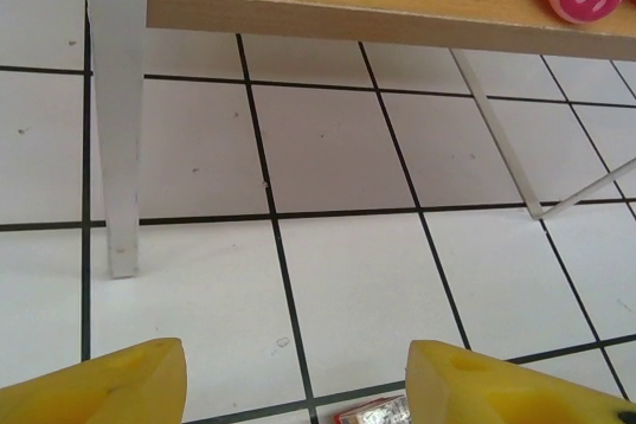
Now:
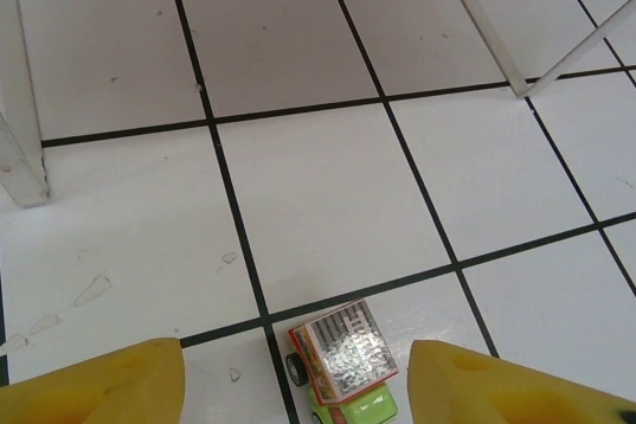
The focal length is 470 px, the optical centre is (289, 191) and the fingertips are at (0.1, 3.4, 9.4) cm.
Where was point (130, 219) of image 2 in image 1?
[202, 298]
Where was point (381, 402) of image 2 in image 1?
out of view
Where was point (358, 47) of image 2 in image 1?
[399, 161]
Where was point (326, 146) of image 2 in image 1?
[369, 247]
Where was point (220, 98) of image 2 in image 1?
[282, 196]
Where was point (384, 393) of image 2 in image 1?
out of view
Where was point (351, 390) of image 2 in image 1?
out of view
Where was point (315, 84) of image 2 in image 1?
[362, 191]
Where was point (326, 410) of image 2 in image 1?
out of view
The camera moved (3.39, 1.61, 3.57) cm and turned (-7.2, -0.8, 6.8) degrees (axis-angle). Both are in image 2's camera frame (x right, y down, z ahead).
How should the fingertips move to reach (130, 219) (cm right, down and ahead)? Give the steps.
Same point in image 1: (202, 298)
Lens distortion: small
Without the rotation = (202, 298) rotated by (7.2, 0.8, -6.8) degrees = (220, 246)
Shift in x = 220 − 130 = 90 px
Pixels from centre = 220 − 289 = -69 px
Depth = (focal length × move right − pixels from centre × move ahead) / shift = (470 × 3.39 − (-69) × 3.57) / 90 = (1593.3 − (-246.33)) / 90 = 1839.63 / 90 = 20.4 cm
Right of the camera = (x − centre x) × depth / focal length = (130 − 289) × 20.4 / 470 = -6.9 cm
Down from the camera = (y − centre y) × depth / focal length = (219 − 191) × 20.4 / 470 = 1.2 cm
From the fingertips = (right, down, depth) − fingertips = (-6.9, 1.2, 20.4) − (0.1, 3.4, 9.4) = (-7.0, -2.2, 11.0) cm
Is that point where the fingertips would close? no
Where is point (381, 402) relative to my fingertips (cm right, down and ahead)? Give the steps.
Same point in image 1: out of view, so can't triangulate
Depth by eye ≈ 16.8 cm
Right of the camera = (x − centre x) × depth / focal length = (381 − 289) × 16.8 / 470 = 3.3 cm
Down from the camera = (y − centre y) × depth / focal length = (402 − 191) × 16.8 / 470 = 7.5 cm
From the fingertips = (right, down, depth) − fingertips = (3.3, 7.5, 16.8) − (0.1, 3.4, 9.4) = (3.2, 4.1, 7.4) cm
Is that point where the fingertips would close? no
